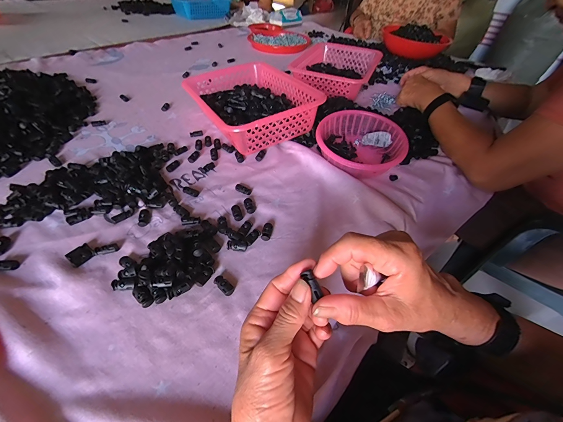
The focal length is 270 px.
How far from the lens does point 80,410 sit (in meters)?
0.246

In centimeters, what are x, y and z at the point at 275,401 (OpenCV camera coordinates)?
(-0.4, 13.3, 19.2)

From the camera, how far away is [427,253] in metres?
0.542

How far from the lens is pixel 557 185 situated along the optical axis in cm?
47.8

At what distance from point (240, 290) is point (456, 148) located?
498mm

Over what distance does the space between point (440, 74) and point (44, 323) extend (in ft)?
3.019

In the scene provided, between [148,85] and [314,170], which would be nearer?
[314,170]

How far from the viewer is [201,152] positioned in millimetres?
534

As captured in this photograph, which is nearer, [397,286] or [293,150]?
[397,286]

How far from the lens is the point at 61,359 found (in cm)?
27.5

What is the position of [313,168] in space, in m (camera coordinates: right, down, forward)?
(0.059, -0.079, 0.512)

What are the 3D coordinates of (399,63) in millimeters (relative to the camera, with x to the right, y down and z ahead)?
(385, -482, 894)

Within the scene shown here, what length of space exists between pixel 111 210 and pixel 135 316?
0.188 meters

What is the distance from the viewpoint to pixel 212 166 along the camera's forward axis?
507 mm

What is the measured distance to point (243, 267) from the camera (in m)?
0.365

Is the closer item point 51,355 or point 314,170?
point 51,355

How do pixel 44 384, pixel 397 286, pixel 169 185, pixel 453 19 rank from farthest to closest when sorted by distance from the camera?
1. pixel 453 19
2. pixel 169 185
3. pixel 44 384
4. pixel 397 286

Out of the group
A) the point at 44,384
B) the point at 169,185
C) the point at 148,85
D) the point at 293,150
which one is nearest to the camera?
the point at 44,384

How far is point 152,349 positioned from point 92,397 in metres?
0.059

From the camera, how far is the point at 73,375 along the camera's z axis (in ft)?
0.875

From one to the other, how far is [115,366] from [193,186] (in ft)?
0.913

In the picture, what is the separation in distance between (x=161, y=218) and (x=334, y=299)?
30.8cm

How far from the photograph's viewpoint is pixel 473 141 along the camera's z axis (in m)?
0.519
